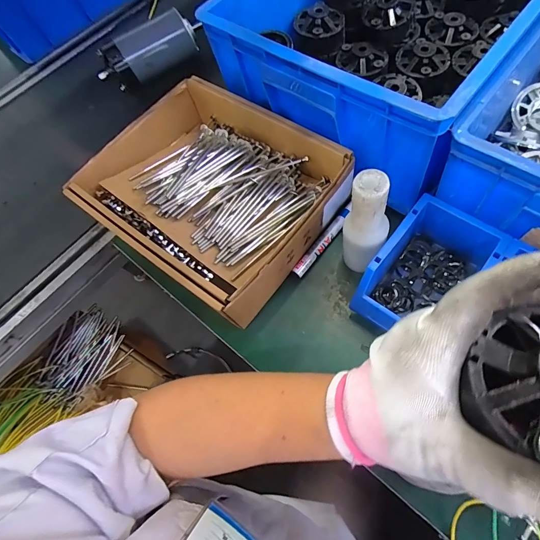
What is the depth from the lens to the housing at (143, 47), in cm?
64.1
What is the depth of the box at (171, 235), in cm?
44.3
